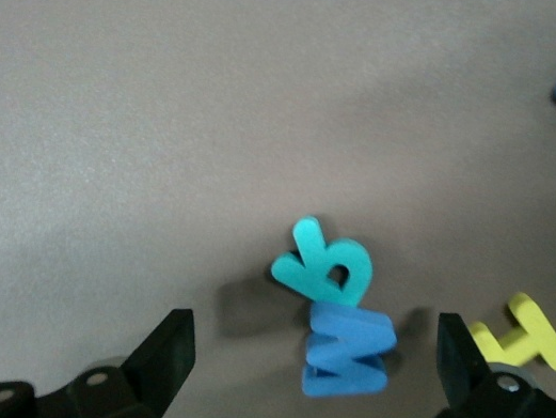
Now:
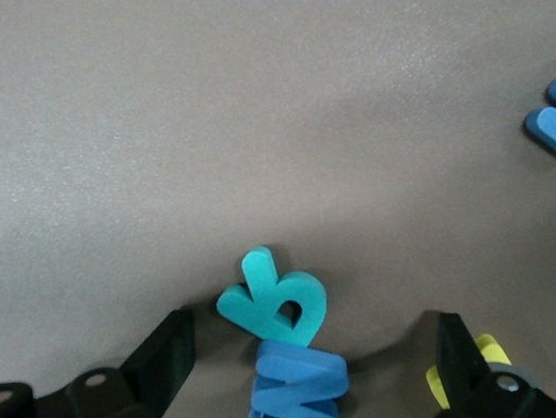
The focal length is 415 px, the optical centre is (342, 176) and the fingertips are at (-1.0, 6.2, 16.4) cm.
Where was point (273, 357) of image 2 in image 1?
[324, 317]
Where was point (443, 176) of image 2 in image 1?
[477, 145]
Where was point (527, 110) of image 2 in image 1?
out of view
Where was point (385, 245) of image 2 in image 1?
[424, 211]
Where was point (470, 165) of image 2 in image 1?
[502, 133]
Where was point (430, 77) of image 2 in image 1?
[462, 52]
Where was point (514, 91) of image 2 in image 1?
[543, 61]
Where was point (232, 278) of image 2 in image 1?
[283, 246]
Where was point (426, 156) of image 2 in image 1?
[460, 127]
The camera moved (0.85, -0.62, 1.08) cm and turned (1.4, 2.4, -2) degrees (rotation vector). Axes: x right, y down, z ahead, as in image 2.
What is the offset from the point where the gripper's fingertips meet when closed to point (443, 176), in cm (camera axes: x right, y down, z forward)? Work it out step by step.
Match in image 1: (477, 145)
Lens distortion: small
With the camera's turn undone = (477, 145) rotated by (-1.4, -2.4, 2) degrees = (459, 160)
Shift in x = 459 - 443 = 16 px
Pixels from centre = 459 - 342 = 117 px
Depth = (focal length * move right - pixels from centre * move ahead) / shift = (415 * 0.85 - 117 * 1.08) / 16 = (352.75 - 126.36) / 16 = 226.39 / 16 = 14.1 cm
Right of the camera = (x - centre x) * depth / focal length = (443 - 342) * 14.1 / 415 = 3.4 cm
Down from the camera = (y - centre y) * depth / focal length = (176 - 176) * 14.1 / 415 = 0.0 cm
Offset = (right, down, depth) - fingertips = (3.4, 0.0, 14.1) - (-1.0, 6.2, 16.4) = (4.4, -6.2, -2.3) cm
Would closing now pinch that exact spot? no
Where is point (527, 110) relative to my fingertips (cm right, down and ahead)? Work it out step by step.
Match in image 1: out of view, so can't triangulate
Depth by eye: about 14.8 cm
Right of the camera = (x - centre x) * depth / focal length = (527 - 342) * 14.8 / 415 = 6.6 cm
Down from the camera = (y - centre y) * depth / focal length = (110 - 176) * 14.8 / 415 = -2.4 cm
Offset = (right, down, depth) - fingertips = (6.6, -2.4, 14.8) - (-1.0, 6.2, 16.4) = (7.6, -8.6, -1.6) cm
Would closing now pinch that exact spot? no
